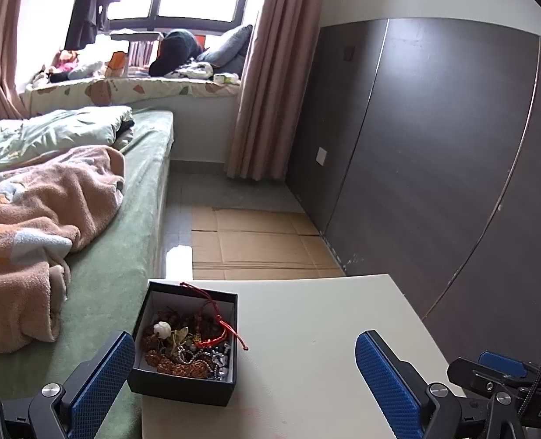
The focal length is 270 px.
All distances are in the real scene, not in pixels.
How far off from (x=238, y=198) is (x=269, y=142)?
1.364 feet

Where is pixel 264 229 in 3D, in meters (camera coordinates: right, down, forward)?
(-0.029, 0.051, 1.364)

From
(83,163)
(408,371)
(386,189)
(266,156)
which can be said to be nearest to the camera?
(408,371)

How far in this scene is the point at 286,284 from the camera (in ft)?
1.34

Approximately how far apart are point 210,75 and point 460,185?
157.0 centimetres

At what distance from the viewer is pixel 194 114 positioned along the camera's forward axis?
61.54 inches

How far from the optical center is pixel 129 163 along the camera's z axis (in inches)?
27.39

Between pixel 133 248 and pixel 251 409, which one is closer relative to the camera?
pixel 251 409

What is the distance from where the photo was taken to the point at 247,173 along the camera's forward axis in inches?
68.17

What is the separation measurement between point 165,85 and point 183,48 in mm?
449

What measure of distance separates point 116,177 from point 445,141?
92.8 cm

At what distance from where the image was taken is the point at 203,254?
1.10m

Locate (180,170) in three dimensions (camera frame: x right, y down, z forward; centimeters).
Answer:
(-59.7, -34.1, 172.8)

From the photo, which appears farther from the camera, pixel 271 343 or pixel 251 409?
pixel 271 343

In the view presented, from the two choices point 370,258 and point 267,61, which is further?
point 267,61

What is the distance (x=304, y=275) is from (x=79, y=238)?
0.92 metres

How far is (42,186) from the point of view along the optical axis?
1.116 feet

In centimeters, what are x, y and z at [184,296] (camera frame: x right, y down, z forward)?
(-9.8, 8.7, 28.6)

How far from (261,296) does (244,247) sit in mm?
837

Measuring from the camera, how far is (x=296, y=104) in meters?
1.59

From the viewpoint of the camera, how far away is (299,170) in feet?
5.67

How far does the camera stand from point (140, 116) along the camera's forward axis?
1.23 meters

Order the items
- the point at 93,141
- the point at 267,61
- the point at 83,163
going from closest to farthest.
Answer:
the point at 83,163
the point at 93,141
the point at 267,61
